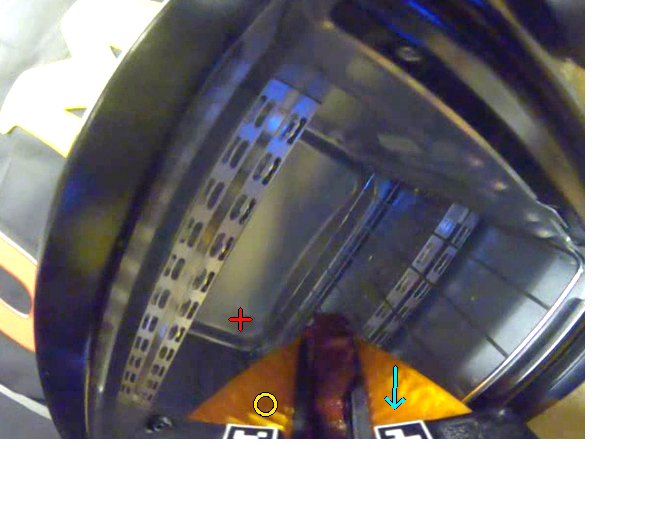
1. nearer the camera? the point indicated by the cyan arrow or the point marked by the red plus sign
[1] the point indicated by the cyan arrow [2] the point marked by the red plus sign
1
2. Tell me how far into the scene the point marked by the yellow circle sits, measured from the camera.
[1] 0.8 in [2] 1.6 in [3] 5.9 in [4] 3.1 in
4
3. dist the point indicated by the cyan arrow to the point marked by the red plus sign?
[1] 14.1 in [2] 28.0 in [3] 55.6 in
1
